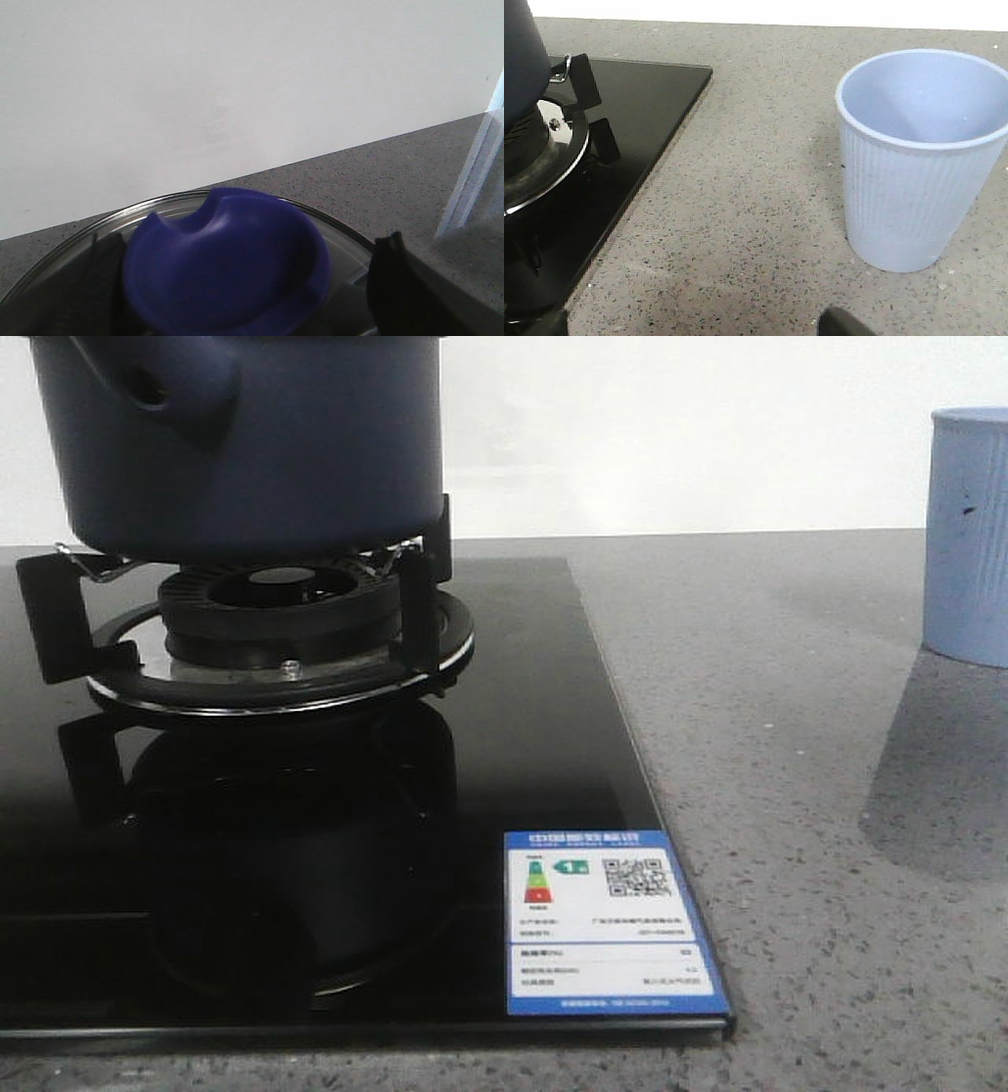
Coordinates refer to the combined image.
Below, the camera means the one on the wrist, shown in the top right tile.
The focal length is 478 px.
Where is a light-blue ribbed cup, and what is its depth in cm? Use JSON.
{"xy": [920, 156], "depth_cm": 21.0}
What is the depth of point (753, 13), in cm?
53.9
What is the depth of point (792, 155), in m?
0.38
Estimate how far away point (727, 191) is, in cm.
36.3
